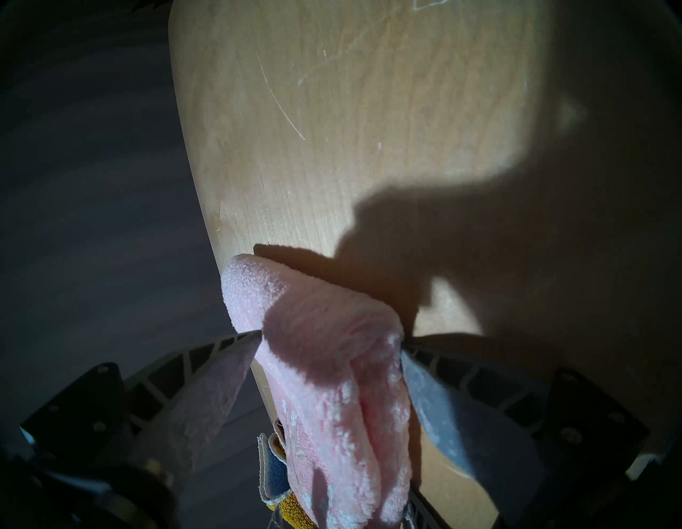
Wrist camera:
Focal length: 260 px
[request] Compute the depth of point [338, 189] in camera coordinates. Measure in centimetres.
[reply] 11.4 centimetres.
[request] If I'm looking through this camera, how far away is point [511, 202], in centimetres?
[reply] 6.2 centimetres.
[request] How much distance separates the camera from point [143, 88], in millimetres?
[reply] 665 millimetres.
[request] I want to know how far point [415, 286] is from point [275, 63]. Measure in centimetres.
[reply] 13.0 centimetres.
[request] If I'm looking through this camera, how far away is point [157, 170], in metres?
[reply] 0.735 metres.
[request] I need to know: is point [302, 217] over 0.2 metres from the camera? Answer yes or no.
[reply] No.
